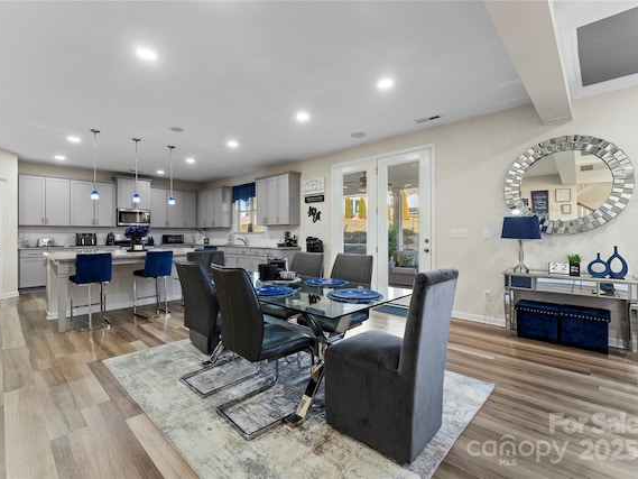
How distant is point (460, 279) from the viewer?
14.0 feet

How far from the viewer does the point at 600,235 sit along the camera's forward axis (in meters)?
3.33

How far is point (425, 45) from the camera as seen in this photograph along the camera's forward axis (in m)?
2.51

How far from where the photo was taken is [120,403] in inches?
82.6

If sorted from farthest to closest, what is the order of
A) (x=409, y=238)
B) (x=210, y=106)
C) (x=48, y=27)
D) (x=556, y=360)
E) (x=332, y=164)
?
(x=332, y=164), (x=409, y=238), (x=210, y=106), (x=556, y=360), (x=48, y=27)

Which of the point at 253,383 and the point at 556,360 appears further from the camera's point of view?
the point at 556,360

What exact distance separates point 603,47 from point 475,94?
0.99 m

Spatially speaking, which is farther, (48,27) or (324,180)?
(324,180)

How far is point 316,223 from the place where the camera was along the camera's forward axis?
5937 millimetres

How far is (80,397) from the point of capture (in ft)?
7.04

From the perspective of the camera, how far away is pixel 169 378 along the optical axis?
2.46 m

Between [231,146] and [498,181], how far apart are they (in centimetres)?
399

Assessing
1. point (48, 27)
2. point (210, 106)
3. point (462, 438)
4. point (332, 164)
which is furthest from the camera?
point (332, 164)

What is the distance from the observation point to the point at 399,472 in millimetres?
1531

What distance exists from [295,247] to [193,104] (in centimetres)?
327

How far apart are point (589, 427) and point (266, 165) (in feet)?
20.0

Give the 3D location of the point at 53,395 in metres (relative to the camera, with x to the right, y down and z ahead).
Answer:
(-1.91, 1.12, 2.16)

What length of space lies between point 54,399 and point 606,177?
17.1 ft

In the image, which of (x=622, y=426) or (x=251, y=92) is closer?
(x=622, y=426)

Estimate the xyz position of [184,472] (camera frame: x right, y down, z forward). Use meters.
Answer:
(-0.66, 1.14, 1.50)

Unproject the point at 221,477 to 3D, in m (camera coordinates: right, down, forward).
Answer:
(-0.47, 1.14, 1.47)

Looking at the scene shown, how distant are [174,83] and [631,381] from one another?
4706 mm

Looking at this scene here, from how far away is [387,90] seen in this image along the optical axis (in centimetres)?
326
